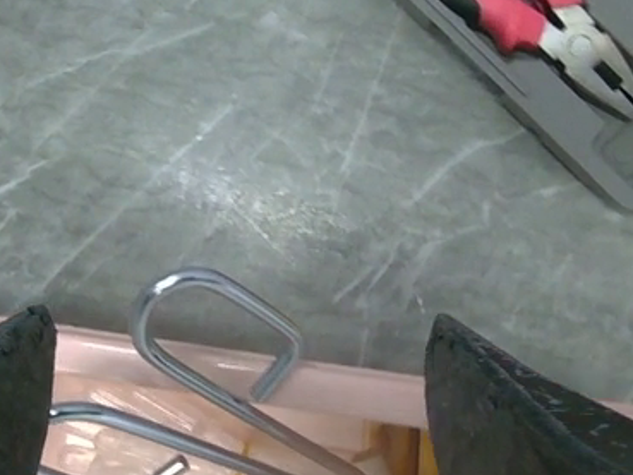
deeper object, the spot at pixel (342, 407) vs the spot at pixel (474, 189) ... The spot at pixel (474, 189)
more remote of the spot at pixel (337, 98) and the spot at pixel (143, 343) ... The spot at pixel (337, 98)
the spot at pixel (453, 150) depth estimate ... 0.34 m
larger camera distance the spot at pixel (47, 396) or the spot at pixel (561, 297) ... The spot at pixel (561, 297)
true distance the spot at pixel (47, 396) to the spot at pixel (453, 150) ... 0.25 m
